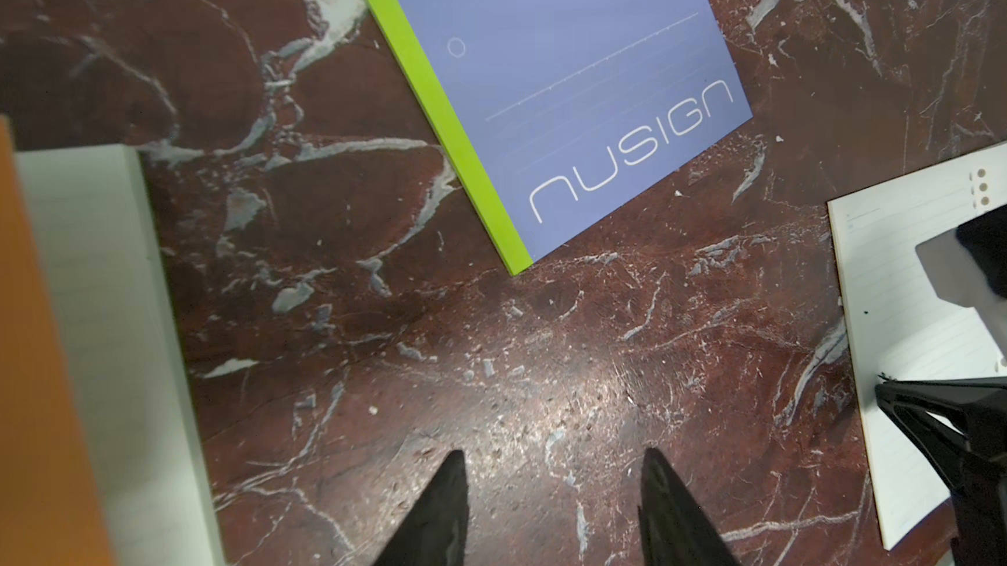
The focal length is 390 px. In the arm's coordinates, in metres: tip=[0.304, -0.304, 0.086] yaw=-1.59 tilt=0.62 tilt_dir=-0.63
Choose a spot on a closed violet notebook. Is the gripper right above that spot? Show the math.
Closed violet notebook: pixel (557, 46)
Going straight down, the gripper lands at: (486, 380)
Error right in the picture ≈ 0.029 m
Error up in the picture ≈ 0.133 m
Picture right, in the arm's axes = (cos(yaw), sin(yaw)) = (cos(-1.59), sin(-1.59)) = (-0.019, -1.000)
Picture up, in the arm's axes = (-sin(yaw), cos(yaw)) = (1.000, -0.019)
Move = error right × picture right + error up × picture up = 0.029 × (-0.019, -1.000) + 0.133 × (1.000, -0.019) = (0.132, -0.032) m
New position = tip + move = (0.304, -0.304) + (0.132, -0.032) = (0.436, -0.336) m
Length of the move = √(0.132² + (-0.032)²) = 0.136 m
Lined up (within 0.02 m)? 0.136 ≥ 0.02, so no
